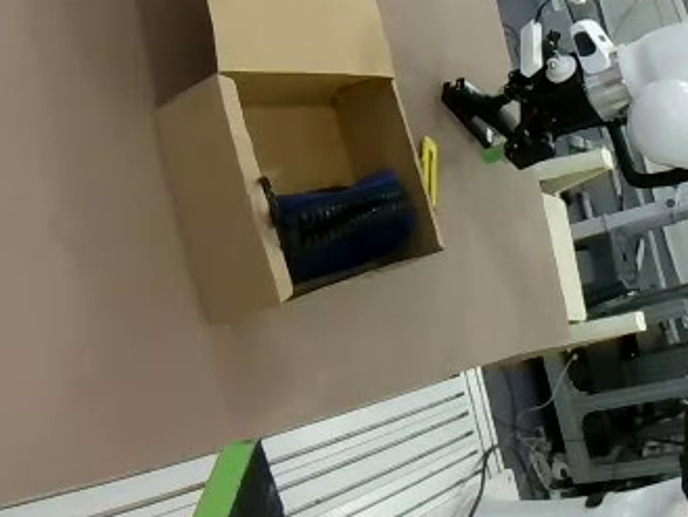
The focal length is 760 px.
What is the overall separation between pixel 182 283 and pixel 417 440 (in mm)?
506

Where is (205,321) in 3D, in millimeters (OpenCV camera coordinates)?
(-113, 51, 610)

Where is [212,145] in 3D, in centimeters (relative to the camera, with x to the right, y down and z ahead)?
(-10.3, -8.6, 57.8)

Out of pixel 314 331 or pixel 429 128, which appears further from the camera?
pixel 429 128

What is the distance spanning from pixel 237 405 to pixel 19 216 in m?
0.231

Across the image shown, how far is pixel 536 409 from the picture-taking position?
2702 mm

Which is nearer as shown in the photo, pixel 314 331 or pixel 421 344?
pixel 314 331

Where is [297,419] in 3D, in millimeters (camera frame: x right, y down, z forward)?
(-43, 142, 662)

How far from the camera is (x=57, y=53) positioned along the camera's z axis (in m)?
0.543

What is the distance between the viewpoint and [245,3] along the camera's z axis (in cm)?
59.4

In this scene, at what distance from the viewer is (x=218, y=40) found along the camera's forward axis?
1.848ft

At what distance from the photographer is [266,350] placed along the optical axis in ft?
2.140

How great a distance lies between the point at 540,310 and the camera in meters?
1.060

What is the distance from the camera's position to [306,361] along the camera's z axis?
686mm

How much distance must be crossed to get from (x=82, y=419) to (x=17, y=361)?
6.3cm

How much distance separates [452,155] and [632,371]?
1886 millimetres

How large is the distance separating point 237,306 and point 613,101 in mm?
532

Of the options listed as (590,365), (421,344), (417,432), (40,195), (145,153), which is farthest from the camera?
(590,365)

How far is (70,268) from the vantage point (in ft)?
1.714

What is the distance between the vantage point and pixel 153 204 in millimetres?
591

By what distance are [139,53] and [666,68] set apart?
0.582 m

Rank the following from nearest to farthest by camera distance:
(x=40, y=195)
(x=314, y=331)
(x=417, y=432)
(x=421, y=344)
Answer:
1. (x=40, y=195)
2. (x=314, y=331)
3. (x=421, y=344)
4. (x=417, y=432)

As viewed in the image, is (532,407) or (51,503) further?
(532,407)
